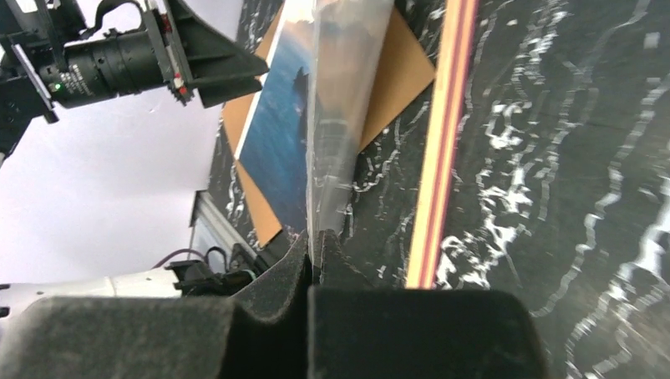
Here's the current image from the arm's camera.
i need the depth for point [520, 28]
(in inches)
Around 12.2 inches.
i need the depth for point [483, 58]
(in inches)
Around 13.1 inches.
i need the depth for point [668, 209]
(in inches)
Around 9.3 inches.
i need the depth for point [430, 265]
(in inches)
Around 14.4 inches.
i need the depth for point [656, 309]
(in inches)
Around 9.5 inches.
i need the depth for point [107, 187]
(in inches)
Around 27.7 inches.
